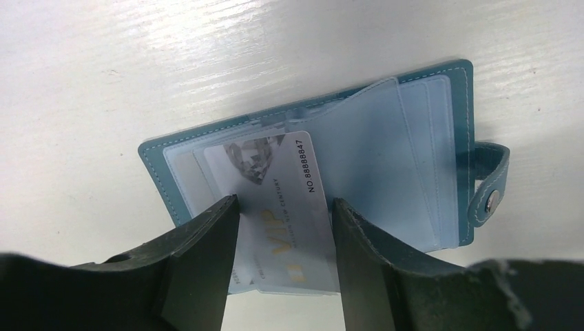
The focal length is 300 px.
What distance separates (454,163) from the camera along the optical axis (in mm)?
147

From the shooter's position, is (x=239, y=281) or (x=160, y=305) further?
(x=239, y=281)

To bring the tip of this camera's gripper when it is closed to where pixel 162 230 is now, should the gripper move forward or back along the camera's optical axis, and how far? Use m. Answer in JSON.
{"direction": "forward", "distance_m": 0.023}

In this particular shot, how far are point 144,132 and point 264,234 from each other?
0.260 ft

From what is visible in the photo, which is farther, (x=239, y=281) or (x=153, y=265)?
(x=239, y=281)

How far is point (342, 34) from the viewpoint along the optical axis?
0.12m

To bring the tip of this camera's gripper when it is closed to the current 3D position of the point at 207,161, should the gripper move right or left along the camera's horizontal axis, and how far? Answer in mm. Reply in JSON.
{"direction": "left", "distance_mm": 39}

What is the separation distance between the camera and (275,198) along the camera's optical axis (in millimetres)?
151

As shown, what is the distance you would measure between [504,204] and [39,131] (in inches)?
9.65

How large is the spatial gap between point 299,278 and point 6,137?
6.66 inches

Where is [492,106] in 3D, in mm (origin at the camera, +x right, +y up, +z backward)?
(92, 29, -138)

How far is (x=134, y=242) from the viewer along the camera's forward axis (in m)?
0.18

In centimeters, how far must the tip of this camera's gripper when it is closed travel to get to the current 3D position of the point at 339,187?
2.8

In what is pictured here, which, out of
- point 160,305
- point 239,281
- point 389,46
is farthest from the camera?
point 239,281

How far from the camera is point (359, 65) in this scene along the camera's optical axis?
0.429 ft

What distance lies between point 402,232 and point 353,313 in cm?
8.5

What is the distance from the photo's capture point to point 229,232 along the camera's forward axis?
0.404ft

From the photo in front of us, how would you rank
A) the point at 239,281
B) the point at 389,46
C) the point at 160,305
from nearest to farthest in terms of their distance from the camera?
the point at 160,305, the point at 389,46, the point at 239,281

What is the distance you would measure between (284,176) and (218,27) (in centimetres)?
7.1

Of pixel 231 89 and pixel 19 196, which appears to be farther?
pixel 19 196

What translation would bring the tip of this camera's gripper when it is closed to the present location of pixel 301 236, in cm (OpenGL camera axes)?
(0.8, -2.0, -1.0)

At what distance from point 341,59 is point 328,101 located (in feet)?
0.06

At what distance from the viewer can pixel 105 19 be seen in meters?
0.12

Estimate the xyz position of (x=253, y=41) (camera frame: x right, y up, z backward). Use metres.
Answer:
(-0.018, 0.054, -0.127)

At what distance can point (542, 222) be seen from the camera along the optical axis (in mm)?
168

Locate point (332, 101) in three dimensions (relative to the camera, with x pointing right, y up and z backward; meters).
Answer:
(0.017, 0.031, -0.135)

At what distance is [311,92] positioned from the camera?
136mm
